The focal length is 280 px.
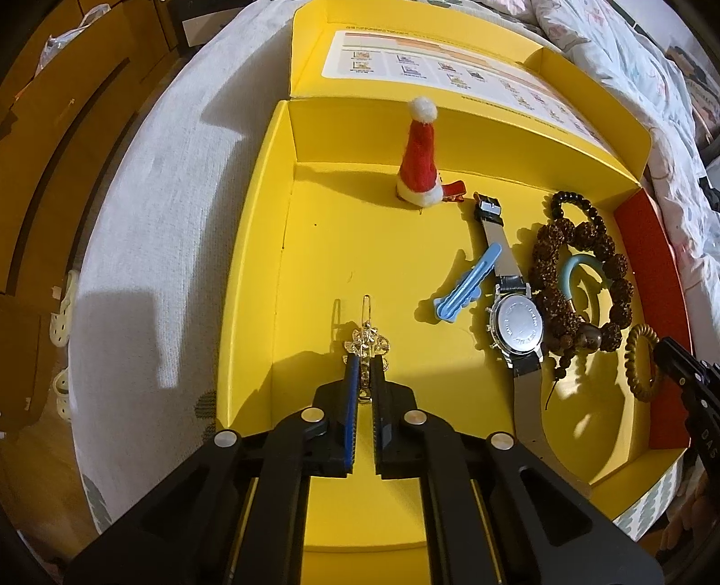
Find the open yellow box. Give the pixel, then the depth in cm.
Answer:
[251, 278], 10.7 cm

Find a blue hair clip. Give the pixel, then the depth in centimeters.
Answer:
(466,287), 14.4 centimeters

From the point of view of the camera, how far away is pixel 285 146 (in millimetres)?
141

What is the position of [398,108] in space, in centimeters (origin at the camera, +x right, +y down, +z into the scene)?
(2.3, -10.9, 13.9)

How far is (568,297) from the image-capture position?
0.147 meters

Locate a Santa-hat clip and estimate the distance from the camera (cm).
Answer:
[420,165], 13.8 cm

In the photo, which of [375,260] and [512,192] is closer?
[375,260]

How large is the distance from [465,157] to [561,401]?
0.177 m

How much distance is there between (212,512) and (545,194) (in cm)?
27.4

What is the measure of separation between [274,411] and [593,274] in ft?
0.800

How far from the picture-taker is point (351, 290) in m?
0.151

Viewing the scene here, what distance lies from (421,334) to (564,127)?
213 millimetres

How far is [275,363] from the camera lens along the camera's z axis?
0.446ft

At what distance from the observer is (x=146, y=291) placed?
0.135 m

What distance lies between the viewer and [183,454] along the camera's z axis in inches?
4.40

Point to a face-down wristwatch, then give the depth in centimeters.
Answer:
[514, 321], 13.8 centimeters

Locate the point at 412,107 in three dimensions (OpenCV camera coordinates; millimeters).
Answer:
(25, -88, 110)

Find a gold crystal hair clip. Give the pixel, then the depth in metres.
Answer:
(367, 344), 0.133 metres

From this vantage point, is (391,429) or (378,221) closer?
(391,429)

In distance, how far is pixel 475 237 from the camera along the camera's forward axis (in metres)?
0.166

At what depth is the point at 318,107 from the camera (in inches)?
5.41

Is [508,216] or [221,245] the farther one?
[508,216]
